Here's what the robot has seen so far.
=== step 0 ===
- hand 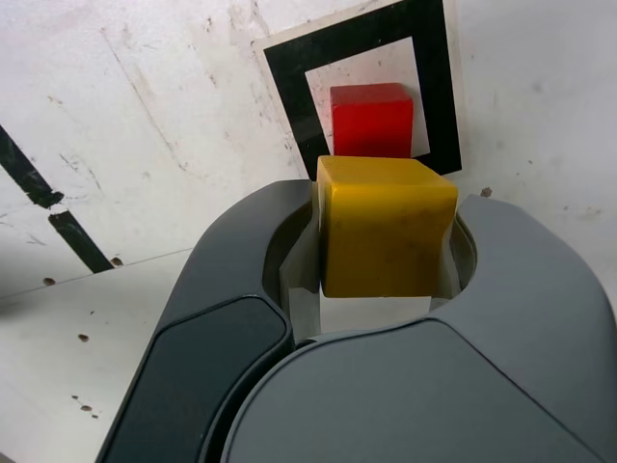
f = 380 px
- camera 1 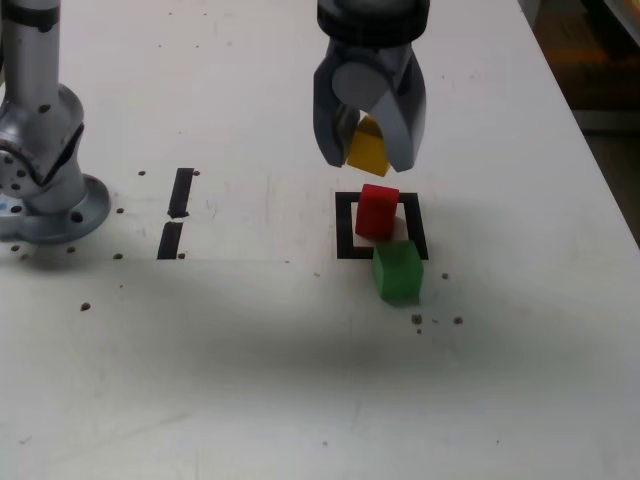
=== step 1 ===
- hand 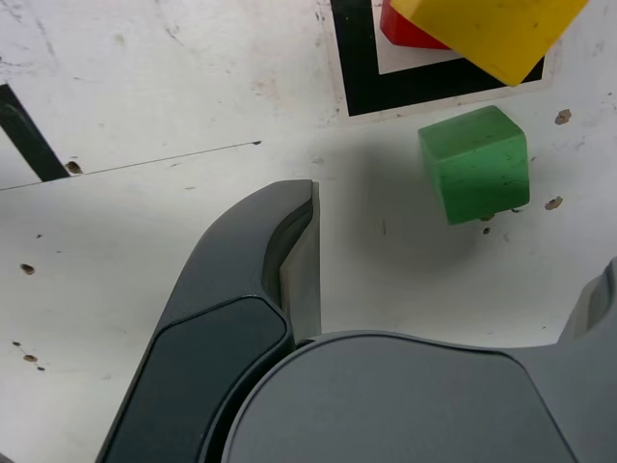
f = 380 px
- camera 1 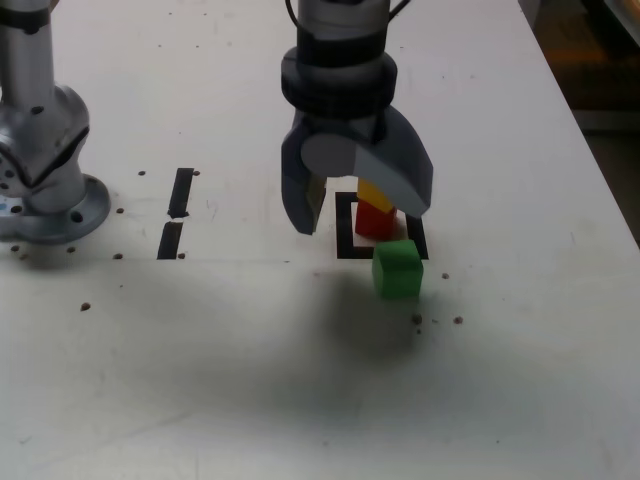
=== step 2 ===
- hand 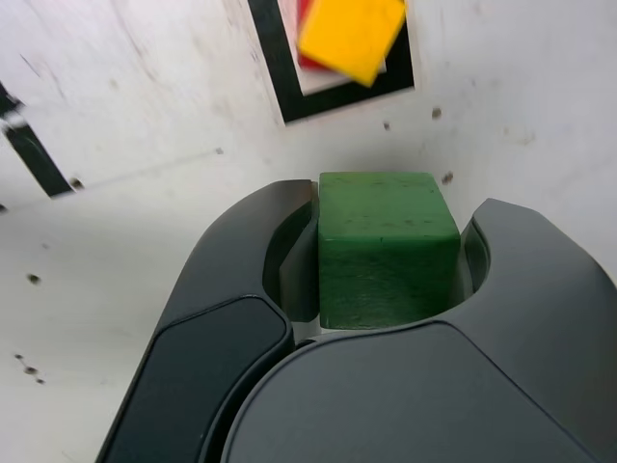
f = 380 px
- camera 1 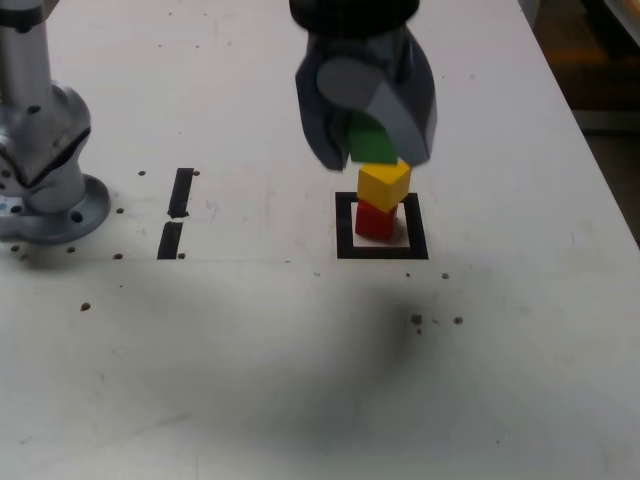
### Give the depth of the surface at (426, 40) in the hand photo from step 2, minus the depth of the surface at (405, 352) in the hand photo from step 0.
191 mm

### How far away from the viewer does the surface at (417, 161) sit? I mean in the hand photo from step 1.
~215 mm

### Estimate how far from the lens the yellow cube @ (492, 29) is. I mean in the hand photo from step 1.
~104 mm

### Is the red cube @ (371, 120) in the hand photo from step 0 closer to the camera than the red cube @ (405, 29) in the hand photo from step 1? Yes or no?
no

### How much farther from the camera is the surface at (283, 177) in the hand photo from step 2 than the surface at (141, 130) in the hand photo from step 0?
62 mm

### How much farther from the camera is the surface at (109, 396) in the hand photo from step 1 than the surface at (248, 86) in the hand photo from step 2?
118 mm

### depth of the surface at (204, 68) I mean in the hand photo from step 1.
~187 mm

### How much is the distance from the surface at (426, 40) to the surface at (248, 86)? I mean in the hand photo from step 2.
~125 mm

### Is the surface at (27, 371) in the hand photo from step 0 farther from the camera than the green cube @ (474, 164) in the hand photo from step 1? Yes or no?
yes

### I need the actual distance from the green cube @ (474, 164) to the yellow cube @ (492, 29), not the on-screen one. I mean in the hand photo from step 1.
~78 mm

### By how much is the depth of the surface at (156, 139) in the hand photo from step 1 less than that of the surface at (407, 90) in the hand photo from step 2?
56 mm

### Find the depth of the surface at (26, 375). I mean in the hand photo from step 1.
~356 mm

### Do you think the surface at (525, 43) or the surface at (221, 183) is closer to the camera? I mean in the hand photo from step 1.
the surface at (525, 43)

